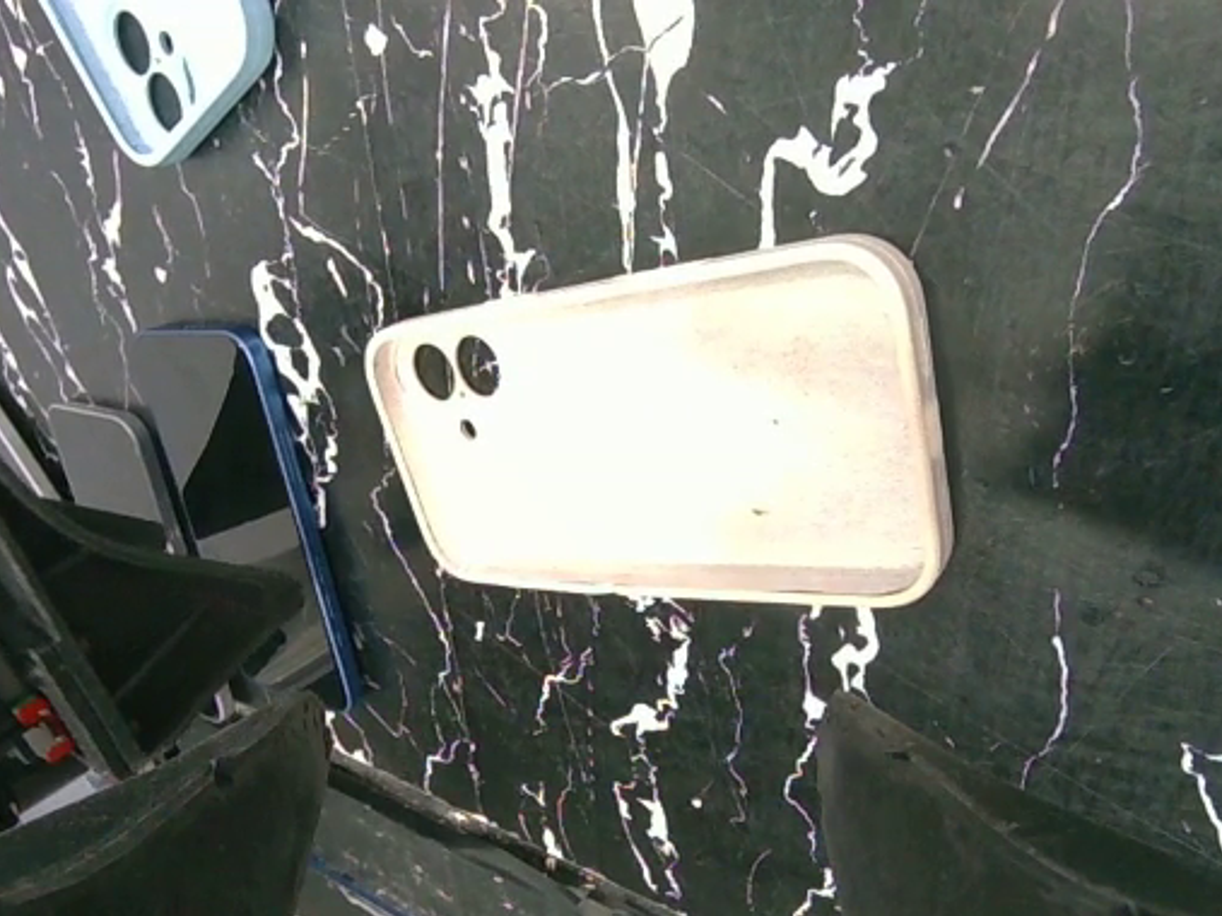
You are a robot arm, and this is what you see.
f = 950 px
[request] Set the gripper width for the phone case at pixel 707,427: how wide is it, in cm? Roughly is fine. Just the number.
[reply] 8
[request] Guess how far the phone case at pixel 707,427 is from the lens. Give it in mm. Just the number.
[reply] 216
